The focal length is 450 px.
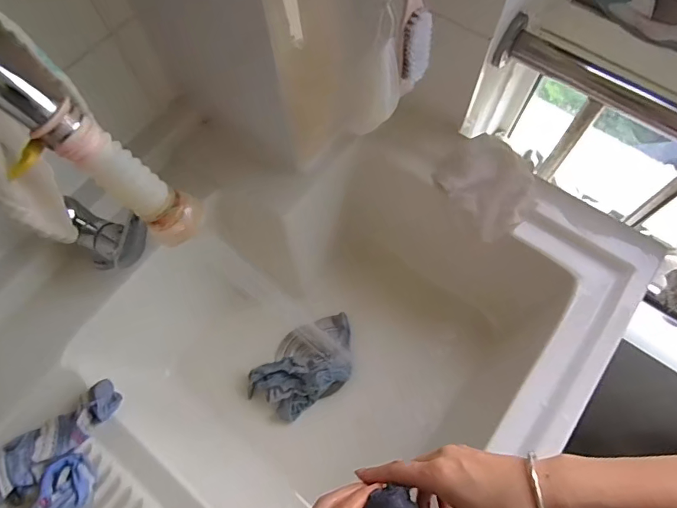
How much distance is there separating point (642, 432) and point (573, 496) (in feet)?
2.875

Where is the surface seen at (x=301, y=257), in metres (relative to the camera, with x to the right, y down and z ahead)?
(-0.056, 0.006, 0.676)

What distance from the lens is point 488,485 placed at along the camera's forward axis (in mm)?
319

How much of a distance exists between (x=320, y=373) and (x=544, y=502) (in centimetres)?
36.2

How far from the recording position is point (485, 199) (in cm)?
56.5

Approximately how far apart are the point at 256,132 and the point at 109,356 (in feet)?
1.191

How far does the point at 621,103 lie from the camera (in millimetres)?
505

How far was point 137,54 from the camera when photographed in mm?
530

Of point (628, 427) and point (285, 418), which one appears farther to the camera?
point (628, 427)

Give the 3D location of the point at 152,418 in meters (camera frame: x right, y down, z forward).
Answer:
(-0.260, 0.230, 0.626)

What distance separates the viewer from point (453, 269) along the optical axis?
0.698m

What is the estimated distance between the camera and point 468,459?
0.341 metres

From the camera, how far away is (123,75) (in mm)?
547

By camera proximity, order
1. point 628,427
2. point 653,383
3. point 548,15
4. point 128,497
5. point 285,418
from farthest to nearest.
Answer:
point 628,427
point 653,383
point 285,418
point 548,15
point 128,497

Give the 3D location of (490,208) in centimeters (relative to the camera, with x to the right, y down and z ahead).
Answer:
(19.2, -5.8, 56.6)

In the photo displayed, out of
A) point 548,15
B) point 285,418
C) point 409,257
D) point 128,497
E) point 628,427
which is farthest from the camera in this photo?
point 628,427

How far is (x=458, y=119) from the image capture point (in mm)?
599

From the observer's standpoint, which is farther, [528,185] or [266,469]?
[266,469]

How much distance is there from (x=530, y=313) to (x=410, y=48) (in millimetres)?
436

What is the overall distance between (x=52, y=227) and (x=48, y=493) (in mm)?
310

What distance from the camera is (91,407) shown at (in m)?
0.488

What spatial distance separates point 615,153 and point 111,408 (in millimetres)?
1061

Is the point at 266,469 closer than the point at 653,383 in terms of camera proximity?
Yes
